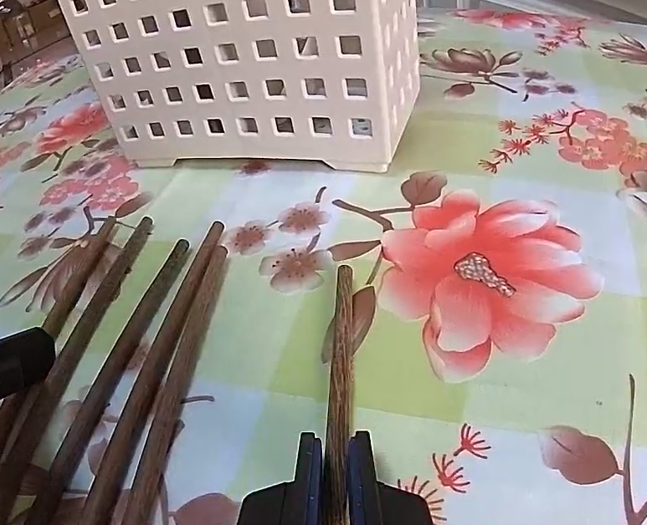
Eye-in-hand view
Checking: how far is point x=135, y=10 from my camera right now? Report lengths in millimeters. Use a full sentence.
Measured from the camera, point x=135, y=10 is 189 mm away.
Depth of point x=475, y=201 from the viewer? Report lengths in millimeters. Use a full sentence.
The z-distance from the camera to point x=475, y=201 is 199 mm.
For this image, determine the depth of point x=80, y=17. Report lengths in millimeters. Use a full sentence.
The distance between the lens and point x=80, y=17 is 197 mm.
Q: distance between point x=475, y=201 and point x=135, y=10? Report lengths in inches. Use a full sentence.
The distance separating point x=475, y=201 and point x=135, y=10 is roughly 6.4 in.
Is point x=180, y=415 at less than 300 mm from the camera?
yes
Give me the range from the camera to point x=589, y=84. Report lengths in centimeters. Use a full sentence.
From where the picture was taken, point x=589, y=84 is about 26.8 cm away.
